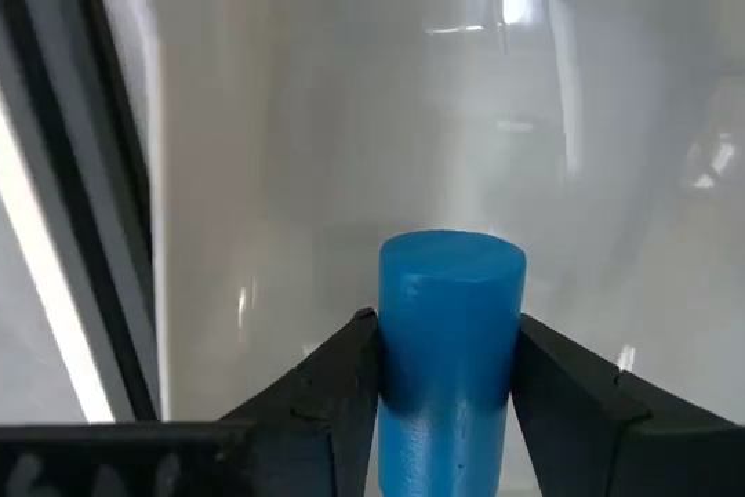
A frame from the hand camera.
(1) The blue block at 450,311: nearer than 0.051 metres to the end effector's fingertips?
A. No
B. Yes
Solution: B
